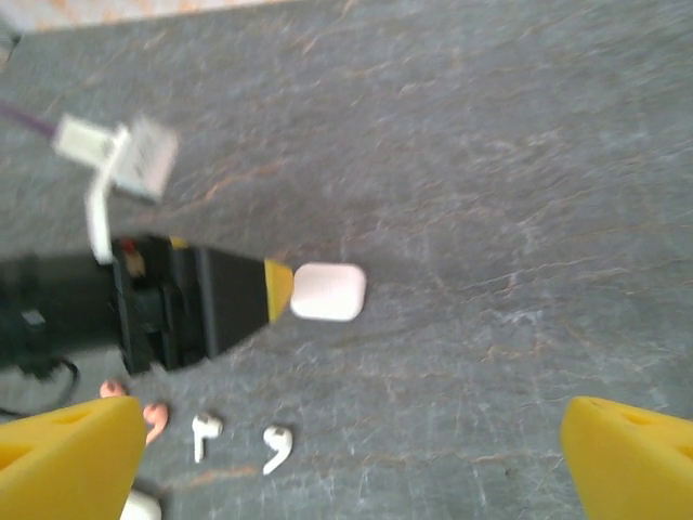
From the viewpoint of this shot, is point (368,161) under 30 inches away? yes
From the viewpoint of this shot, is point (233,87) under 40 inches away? yes
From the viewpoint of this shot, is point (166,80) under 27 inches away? yes
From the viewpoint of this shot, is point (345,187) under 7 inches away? no
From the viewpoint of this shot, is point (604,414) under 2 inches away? no
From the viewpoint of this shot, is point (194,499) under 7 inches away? no
